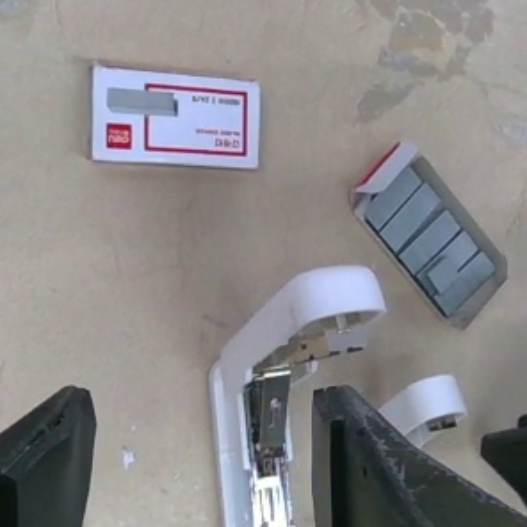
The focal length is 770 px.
Measure longest side of the red-and-white box @ (180, 120). Report lengths in cm.
Answer:
6.8
I'm about to grab the red-and-white box @ (180, 120). How wide is it, in cm?
Answer:
3.6
